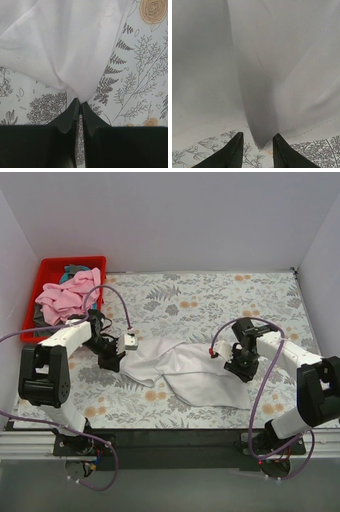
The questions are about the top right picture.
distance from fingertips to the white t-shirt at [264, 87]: 1.4 inches.
